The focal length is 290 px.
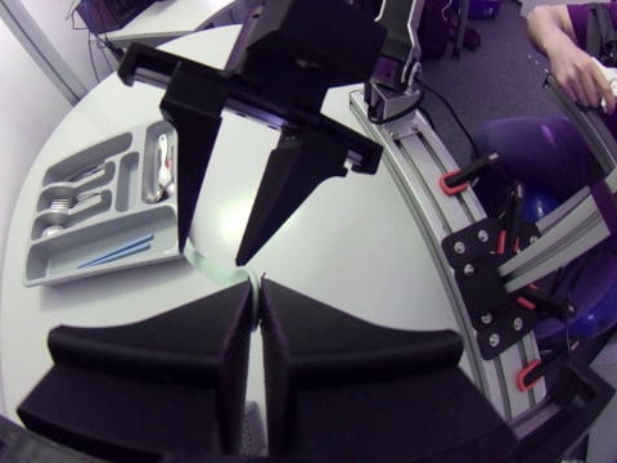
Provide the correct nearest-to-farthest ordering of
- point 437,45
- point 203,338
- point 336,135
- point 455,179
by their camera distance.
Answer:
point 203,338
point 336,135
point 455,179
point 437,45

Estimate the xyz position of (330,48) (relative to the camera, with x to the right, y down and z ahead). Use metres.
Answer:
(0.011, -0.065, 0.090)

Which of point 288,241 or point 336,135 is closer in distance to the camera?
point 336,135

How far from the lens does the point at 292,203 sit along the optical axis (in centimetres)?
15.5

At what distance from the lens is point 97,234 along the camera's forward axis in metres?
0.398

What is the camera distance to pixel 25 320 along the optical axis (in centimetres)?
36.2

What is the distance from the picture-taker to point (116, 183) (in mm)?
405

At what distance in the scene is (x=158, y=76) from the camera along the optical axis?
118mm

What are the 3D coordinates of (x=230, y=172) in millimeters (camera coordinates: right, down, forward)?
(-122, -92, 441)

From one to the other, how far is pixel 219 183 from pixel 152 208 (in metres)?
0.113

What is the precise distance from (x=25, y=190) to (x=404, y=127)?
0.906 m

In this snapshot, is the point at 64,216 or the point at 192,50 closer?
the point at 64,216

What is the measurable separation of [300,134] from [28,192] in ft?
2.641

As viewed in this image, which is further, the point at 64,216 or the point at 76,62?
the point at 76,62

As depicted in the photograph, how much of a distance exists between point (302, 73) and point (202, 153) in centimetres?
6.3

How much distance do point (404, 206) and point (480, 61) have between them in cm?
188.8

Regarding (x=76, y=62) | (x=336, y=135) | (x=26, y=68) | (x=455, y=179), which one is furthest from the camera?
(x=76, y=62)

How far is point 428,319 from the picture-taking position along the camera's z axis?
1.092 ft

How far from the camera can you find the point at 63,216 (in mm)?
417

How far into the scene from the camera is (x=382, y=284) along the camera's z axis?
0.356m

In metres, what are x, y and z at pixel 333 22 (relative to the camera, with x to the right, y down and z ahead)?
(0.012, -0.074, 0.086)

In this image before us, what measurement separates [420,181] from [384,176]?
0.062m

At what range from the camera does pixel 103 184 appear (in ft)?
1.502
